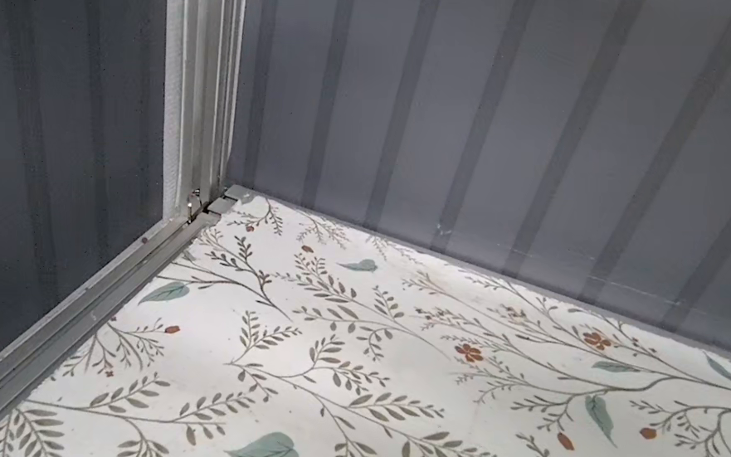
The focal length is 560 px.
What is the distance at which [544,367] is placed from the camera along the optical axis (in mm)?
344

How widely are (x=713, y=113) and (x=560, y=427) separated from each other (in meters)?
0.209

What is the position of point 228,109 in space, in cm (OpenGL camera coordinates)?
(-11.2, 8.7, -44.5)

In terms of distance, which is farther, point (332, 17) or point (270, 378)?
point (332, 17)

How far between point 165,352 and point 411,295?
0.166 metres

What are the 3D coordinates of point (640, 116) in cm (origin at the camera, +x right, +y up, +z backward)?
(16.4, 6.1, -40.1)

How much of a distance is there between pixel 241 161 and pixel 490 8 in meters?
0.208

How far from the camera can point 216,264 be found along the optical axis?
345mm

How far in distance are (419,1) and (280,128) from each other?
5.07 inches

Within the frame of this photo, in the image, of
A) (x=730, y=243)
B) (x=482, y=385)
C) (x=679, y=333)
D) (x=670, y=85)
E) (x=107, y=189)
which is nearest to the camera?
(x=482, y=385)

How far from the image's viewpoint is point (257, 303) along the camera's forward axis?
1.059 feet

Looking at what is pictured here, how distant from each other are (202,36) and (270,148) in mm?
96

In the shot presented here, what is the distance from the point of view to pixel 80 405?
229 mm

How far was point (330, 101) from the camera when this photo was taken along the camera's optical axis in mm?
434

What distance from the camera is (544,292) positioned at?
1.368 feet

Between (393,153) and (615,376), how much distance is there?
201 mm

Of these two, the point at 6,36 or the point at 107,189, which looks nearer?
the point at 6,36

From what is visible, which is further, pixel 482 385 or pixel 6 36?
pixel 482 385

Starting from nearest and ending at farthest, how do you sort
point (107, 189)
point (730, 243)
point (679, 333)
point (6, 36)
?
point (6, 36), point (107, 189), point (730, 243), point (679, 333)

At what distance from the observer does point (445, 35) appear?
0.402m

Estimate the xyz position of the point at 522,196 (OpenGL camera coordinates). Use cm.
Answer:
(10.5, 1.7, -43.4)

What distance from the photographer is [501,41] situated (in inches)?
15.64

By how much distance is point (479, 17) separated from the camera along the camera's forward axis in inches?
15.53
